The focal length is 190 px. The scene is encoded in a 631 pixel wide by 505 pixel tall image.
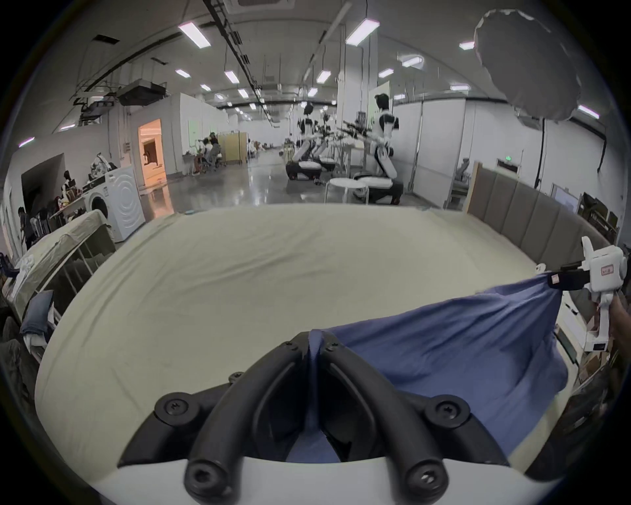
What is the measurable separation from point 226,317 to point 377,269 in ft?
1.23

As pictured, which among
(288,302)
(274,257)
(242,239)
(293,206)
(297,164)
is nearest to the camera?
(288,302)

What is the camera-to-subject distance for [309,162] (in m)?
3.54

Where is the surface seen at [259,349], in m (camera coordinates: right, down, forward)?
(-0.092, 0.159, 0.272)

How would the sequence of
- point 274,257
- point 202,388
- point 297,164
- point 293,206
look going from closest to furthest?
point 202,388 < point 274,257 < point 293,206 < point 297,164

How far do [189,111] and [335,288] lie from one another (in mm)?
7968

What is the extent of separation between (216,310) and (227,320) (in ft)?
0.13

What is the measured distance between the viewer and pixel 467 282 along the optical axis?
1.384 feet

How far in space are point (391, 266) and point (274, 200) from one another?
7.701 feet

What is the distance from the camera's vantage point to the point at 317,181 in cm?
329.4

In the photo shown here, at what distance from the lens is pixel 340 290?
401 millimetres

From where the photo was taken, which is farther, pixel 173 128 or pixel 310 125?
pixel 173 128

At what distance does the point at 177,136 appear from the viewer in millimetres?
4403

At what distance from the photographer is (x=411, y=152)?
2.91 m

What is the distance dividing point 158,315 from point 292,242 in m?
0.42

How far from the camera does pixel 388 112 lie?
6.039ft

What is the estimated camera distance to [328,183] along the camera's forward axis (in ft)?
4.90

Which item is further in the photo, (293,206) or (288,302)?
(293,206)

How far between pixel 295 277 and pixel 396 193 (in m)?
2.43

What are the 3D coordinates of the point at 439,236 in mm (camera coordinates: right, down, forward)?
(519, -69, 668)

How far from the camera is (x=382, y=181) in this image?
2.32 metres

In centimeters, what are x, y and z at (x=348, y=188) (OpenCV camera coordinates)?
(25.4, -49.8, 135.7)

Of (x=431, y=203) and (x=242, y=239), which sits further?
(x=431, y=203)
